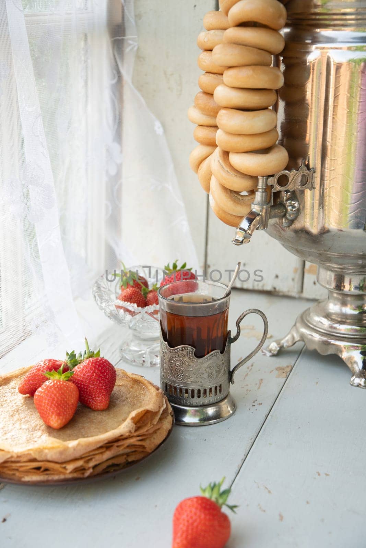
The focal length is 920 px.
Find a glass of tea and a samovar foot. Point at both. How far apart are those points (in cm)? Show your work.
Glass of tea: pixel (195, 315), depth ≈ 92.3 cm
Samovar foot: pixel (283, 342), depth ≈ 110.3 cm
Gap across the image ≈ 11.6 cm
Depth gap = 110.3 - 92.3 = 18.0 cm
Distance = sqrt(gap across the image^2 + depth gap^2) = sqrt(11.6^2 + 18.0^2) = 21.4 cm
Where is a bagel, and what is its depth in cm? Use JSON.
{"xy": [244, 97], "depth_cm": 90.8}
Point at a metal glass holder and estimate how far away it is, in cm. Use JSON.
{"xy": [202, 378], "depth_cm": 93.5}
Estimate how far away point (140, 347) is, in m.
1.09
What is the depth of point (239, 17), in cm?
89.3
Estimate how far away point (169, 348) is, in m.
0.94
